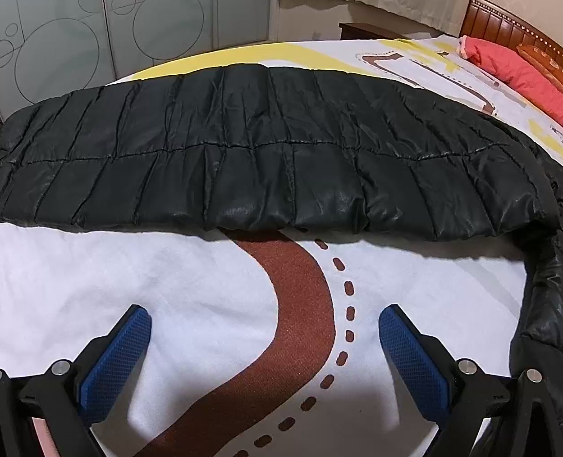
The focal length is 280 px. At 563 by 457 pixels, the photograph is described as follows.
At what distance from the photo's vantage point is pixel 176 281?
11.8cm

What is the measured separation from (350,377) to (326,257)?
0.06 metres

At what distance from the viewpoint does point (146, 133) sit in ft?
0.52

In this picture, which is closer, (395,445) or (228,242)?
(395,445)

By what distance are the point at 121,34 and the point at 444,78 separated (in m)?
1.70

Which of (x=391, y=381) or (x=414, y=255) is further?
(x=414, y=255)

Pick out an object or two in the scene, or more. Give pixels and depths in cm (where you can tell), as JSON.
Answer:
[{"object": "bed", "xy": [94, 274], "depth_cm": 11.5}, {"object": "coral-red pillow", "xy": [545, 89]}, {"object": "black quilted jacket", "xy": [248, 157], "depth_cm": 14.8}]

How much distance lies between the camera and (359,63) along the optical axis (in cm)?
36.4

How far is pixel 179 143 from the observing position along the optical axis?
15.2 centimetres

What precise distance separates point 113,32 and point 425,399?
1.89 m

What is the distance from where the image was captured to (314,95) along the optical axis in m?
0.19

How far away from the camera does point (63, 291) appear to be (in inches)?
4.20

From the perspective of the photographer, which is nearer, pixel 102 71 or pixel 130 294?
pixel 130 294

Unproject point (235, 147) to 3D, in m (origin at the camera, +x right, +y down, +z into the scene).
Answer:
(-0.026, -0.047, 0.153)

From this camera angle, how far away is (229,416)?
87 millimetres

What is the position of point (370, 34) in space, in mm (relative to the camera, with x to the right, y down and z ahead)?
(489, -1032, 1154)

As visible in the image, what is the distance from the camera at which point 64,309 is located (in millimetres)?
101

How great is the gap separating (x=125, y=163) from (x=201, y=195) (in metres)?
0.06
